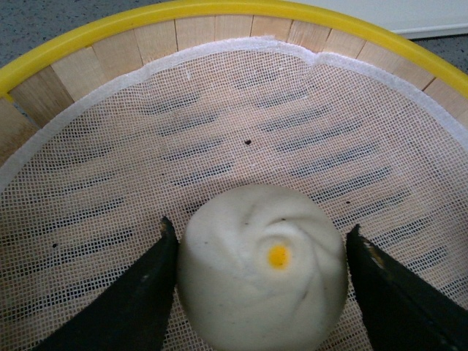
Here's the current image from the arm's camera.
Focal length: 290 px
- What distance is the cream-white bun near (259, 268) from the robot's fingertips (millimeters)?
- roughly 26 mm
